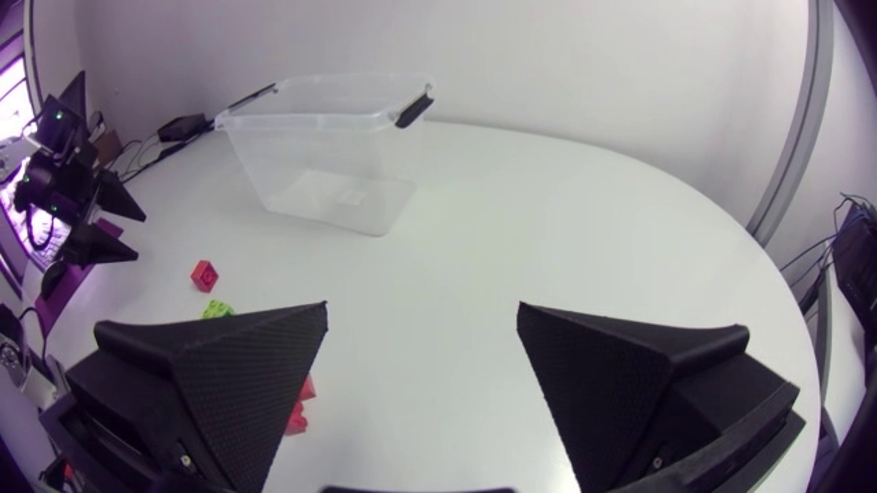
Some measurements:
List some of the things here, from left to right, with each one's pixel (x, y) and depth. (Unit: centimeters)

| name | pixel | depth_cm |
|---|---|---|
| red toy block | [204, 277] | 33.5 |
| green toy block | [215, 308] | 30.2 |
| red toy block | [296, 423] | 21.7 |
| clear plastic bin | [343, 151] | 32.8 |

